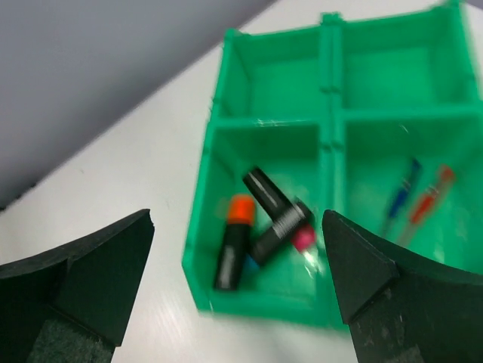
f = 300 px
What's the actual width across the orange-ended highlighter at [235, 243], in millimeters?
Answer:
26 millimeters.
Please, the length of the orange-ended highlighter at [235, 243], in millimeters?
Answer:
102 millimeters.
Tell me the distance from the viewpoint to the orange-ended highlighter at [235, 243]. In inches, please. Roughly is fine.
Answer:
11 inches.
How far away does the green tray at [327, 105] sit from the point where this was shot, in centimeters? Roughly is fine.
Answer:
27 centimeters.
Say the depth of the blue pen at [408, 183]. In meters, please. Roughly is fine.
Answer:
0.29 meters.
